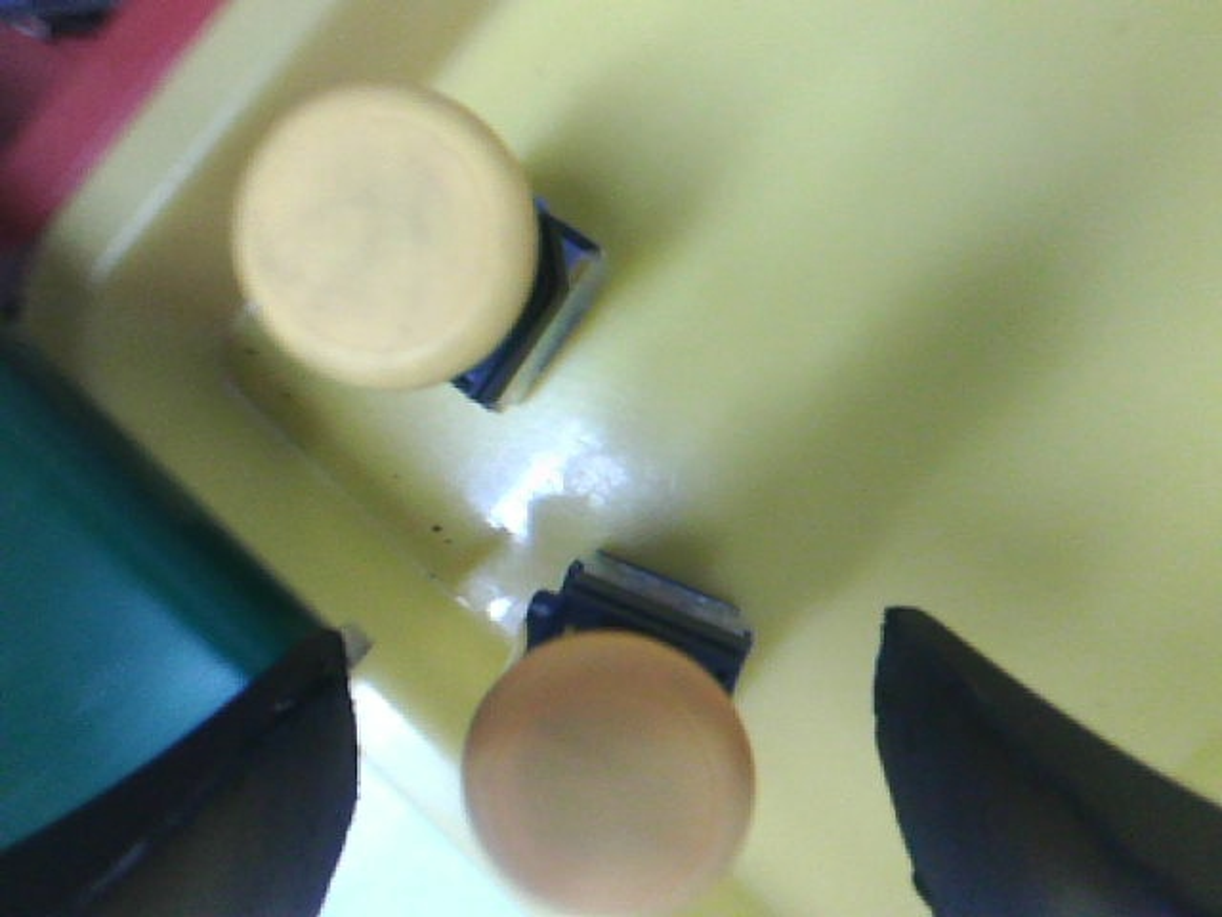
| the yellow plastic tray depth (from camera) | 7 in. |
